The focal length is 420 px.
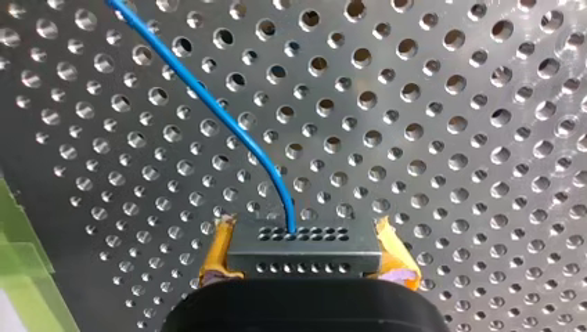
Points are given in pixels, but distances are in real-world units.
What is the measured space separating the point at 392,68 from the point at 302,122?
0.05 metres

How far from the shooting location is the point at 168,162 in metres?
0.22

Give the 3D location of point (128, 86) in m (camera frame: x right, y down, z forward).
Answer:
(-0.082, -0.045, 0.205)

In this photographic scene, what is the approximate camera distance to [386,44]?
0.19 m

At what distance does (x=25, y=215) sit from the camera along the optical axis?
248 mm

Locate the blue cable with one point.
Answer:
(236, 126)

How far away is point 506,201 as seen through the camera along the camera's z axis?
220mm

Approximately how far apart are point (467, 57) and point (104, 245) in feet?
0.74

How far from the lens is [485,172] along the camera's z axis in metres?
0.21

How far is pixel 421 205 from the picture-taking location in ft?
0.74

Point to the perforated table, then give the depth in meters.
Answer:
(449,139), 0.206 meters

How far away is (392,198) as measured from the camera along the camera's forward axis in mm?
224

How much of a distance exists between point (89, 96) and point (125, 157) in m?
0.04

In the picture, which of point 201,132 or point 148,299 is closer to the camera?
point 201,132

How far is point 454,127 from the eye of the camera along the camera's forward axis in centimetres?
20.7

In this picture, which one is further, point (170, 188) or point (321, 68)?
point (170, 188)

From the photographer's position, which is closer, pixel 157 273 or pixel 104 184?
pixel 104 184

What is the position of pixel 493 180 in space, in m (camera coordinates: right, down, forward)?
(0.102, 0.001, 0.215)
